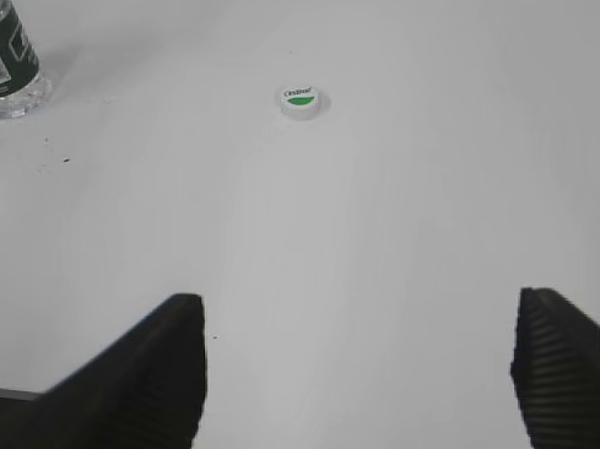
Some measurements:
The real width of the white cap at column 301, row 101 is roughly 0.031 m.
